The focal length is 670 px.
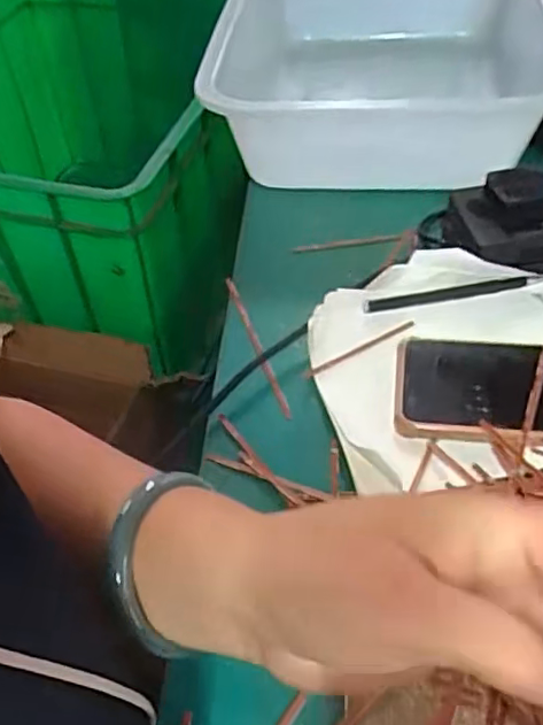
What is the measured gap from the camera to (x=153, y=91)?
1276mm

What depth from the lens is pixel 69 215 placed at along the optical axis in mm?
719

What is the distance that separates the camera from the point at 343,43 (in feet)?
2.640

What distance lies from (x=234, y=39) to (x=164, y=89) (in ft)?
1.826

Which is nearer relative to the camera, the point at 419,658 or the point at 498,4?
the point at 419,658

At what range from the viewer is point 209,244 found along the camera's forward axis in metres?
1.092

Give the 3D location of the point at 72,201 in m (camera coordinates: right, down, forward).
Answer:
(-0.205, -0.164, 0.699)

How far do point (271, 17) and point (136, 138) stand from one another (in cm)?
64.9

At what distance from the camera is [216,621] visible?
221 millimetres

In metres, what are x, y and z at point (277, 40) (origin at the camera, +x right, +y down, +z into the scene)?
(0.005, -0.356, 0.781)

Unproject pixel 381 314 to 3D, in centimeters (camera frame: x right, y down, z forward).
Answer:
(7.6, -3.3, 47.2)

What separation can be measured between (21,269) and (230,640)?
0.680 meters

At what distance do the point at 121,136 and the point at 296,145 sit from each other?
0.895 metres

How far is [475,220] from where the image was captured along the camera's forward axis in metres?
0.491

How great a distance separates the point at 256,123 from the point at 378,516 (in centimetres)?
41.8

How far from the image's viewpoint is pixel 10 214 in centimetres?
74.4

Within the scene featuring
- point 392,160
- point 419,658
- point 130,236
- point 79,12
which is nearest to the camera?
point 419,658

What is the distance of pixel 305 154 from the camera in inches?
22.49

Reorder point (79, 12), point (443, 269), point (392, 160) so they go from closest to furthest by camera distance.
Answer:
point (443, 269) → point (392, 160) → point (79, 12)

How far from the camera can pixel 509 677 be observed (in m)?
0.173

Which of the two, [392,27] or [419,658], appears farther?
[392,27]

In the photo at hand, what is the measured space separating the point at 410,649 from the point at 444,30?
0.776 meters

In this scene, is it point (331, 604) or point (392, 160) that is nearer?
point (331, 604)
